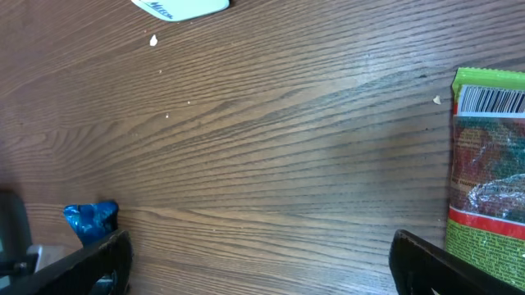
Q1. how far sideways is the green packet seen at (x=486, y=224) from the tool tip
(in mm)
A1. For the green packet seen at (x=486, y=224): 153 mm to the right.

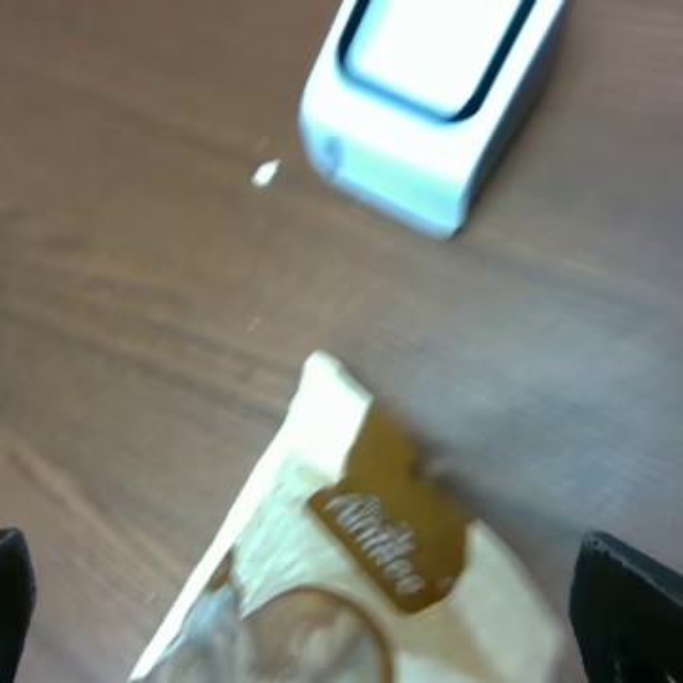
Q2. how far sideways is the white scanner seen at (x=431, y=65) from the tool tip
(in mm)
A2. For the white scanner seen at (x=431, y=65): 54 mm to the right.

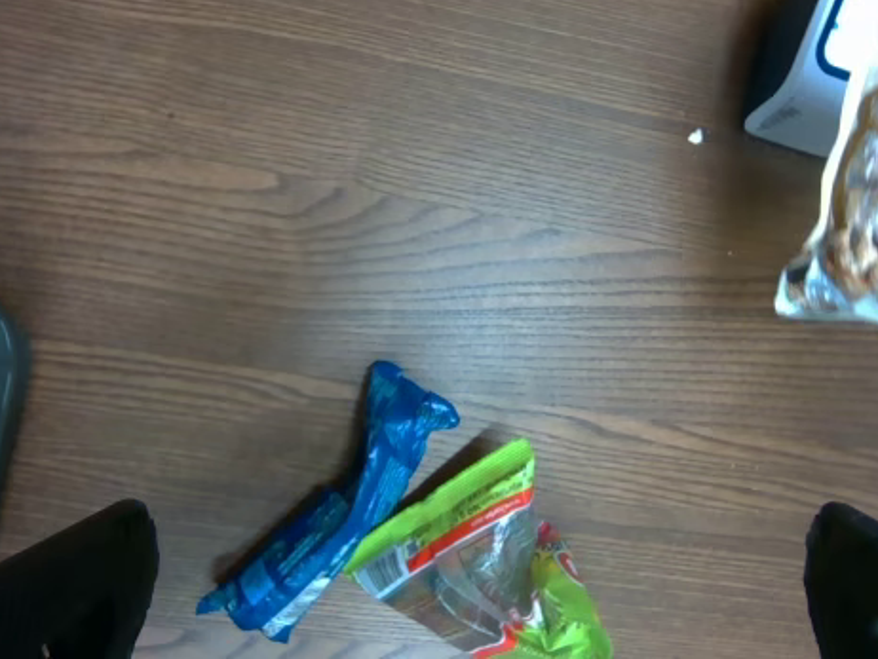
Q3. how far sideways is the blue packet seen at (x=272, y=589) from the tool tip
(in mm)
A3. For the blue packet seen at (x=272, y=589): 112 mm to the left.

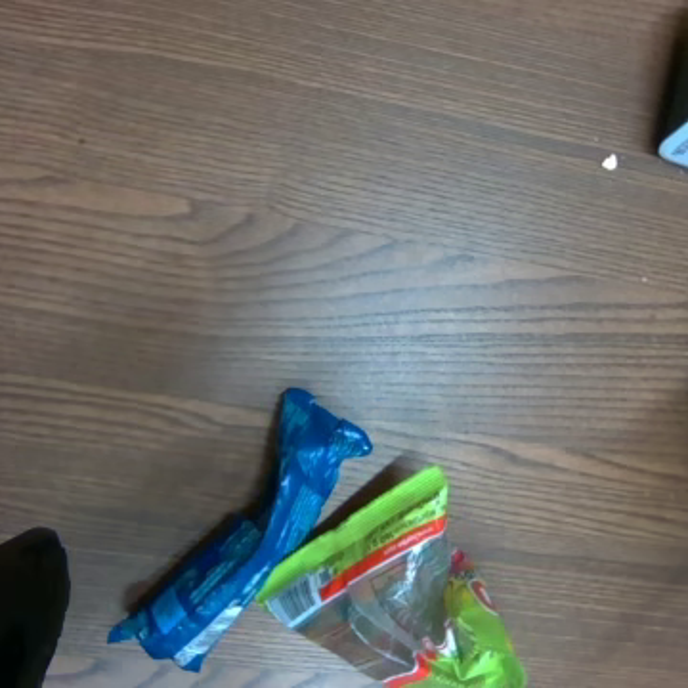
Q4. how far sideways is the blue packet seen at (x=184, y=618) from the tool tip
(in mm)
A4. For the blue packet seen at (x=184, y=618): 112 mm to the left.

